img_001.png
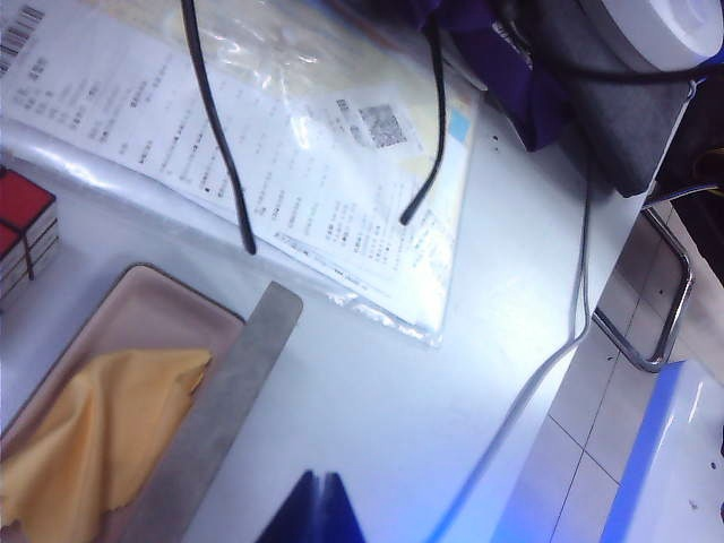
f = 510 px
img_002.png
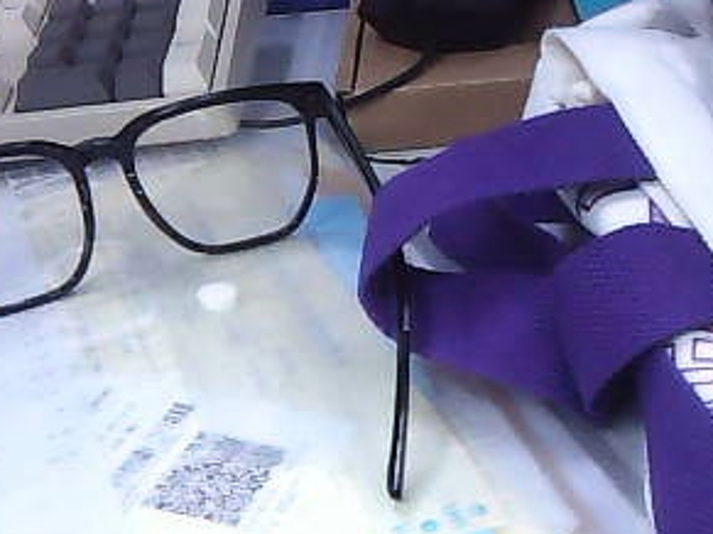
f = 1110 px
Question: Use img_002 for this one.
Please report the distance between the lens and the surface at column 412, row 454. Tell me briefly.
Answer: It's 28.6 cm away.

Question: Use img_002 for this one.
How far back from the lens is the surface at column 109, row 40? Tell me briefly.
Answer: Maybe 47.2 cm.

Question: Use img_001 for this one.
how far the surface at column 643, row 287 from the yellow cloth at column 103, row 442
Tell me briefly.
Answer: Close to 166.0 cm.

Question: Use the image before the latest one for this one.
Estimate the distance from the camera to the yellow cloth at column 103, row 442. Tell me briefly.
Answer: Close to 22.2 cm.

